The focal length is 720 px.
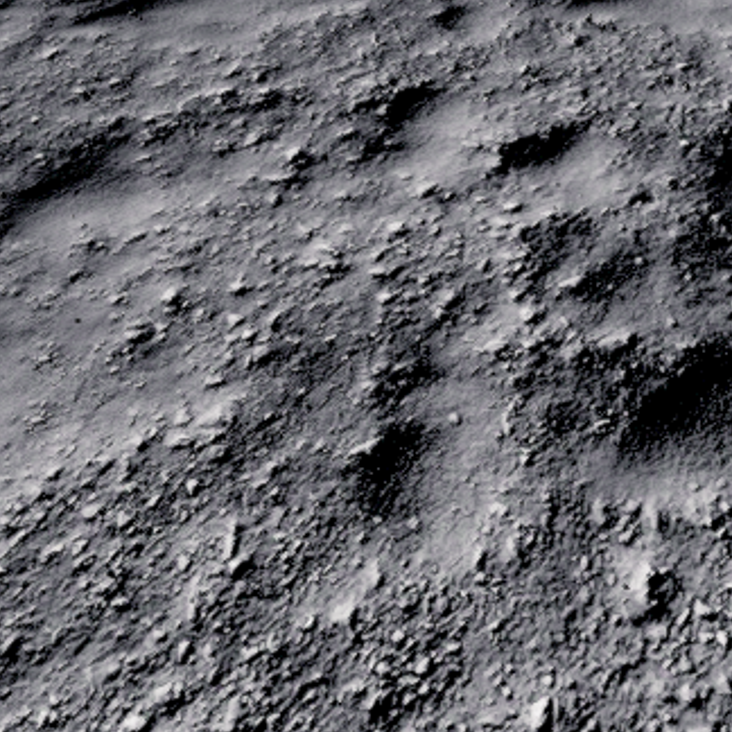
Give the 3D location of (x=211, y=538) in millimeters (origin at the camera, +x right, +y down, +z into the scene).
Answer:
(-569, 643, 2937)

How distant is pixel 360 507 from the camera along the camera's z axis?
2.91 meters

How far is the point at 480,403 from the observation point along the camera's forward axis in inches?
123

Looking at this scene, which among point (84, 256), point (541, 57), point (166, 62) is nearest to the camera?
point (84, 256)

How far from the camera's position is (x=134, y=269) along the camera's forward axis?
4.03 m

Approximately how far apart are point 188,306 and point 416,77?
2.45 metres

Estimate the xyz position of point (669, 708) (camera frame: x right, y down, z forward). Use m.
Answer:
(0.96, 1.06, 2.28)

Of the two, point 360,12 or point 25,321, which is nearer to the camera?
point 25,321

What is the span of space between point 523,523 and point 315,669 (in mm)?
879

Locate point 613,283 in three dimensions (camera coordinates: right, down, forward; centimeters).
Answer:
(123, -41, 343)

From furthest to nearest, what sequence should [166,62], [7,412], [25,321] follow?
[166,62]
[25,321]
[7,412]

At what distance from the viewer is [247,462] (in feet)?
10.3

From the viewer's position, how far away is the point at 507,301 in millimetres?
3460

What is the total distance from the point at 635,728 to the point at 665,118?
11.5 ft

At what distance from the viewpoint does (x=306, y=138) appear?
4647 mm

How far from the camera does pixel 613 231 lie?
366 centimetres

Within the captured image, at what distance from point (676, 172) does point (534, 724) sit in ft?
9.81

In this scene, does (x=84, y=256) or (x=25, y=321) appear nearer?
(x=25, y=321)

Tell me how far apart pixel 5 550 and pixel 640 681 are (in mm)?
2384

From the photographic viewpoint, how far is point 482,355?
3.27m

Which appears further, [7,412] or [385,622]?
[7,412]

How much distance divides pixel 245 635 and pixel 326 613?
0.93ft

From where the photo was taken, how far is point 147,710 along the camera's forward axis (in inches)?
102
